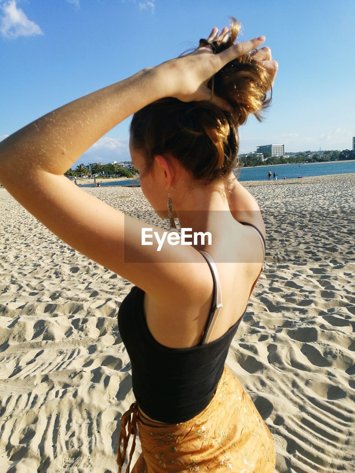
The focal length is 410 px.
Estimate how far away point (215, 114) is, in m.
0.655
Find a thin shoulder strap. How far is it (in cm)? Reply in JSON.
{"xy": [215, 299], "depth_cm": 58.5}
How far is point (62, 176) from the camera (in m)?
0.533
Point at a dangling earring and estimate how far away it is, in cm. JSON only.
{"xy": [170, 212], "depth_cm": 75.0}
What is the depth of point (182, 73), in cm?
59.9
